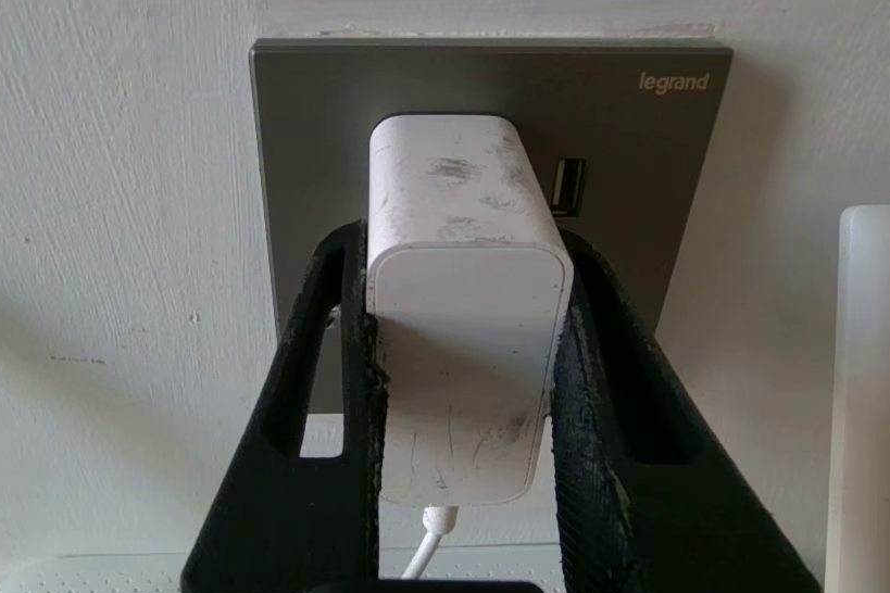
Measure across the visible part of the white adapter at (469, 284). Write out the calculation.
Physical size ≈ 7.1 cm
Opposite edges: (469, 115), (469, 505)
Size in the image = 505 − 115 = 390 px
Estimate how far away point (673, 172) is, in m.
0.143
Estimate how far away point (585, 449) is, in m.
0.088
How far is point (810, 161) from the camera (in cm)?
15.5
